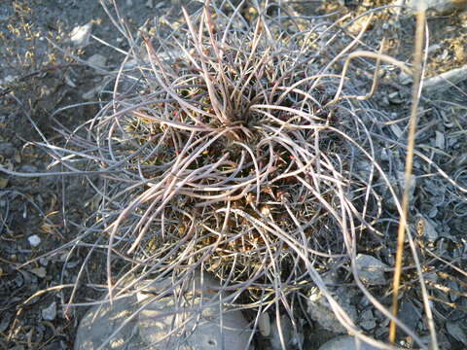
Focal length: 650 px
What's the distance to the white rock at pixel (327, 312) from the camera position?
42.2 centimeters.
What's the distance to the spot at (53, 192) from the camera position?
52.2 centimeters.
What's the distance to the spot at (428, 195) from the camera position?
47.4 centimeters.
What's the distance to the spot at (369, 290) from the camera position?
43.3 centimeters.
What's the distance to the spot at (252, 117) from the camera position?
41.6 centimeters.
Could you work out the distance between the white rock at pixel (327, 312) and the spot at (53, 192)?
24.3 centimeters.
